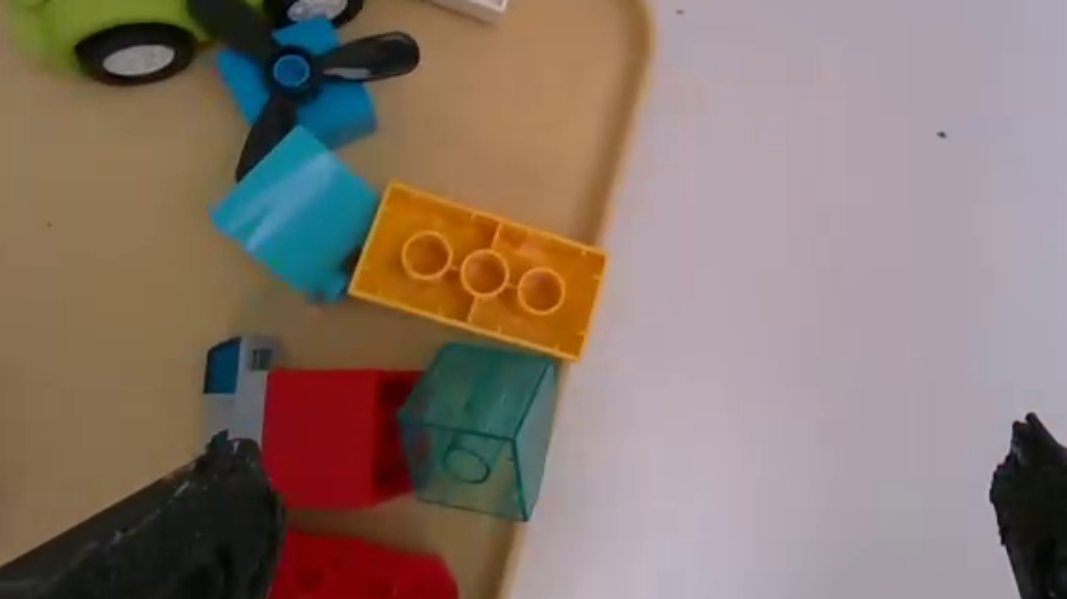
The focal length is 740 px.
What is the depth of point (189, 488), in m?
0.079
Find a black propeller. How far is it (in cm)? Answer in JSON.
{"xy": [295, 74], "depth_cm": 19.5}
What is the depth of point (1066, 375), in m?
0.269
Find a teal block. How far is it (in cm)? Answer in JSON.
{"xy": [476, 422], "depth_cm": 18.5}
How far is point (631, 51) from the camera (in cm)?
25.1
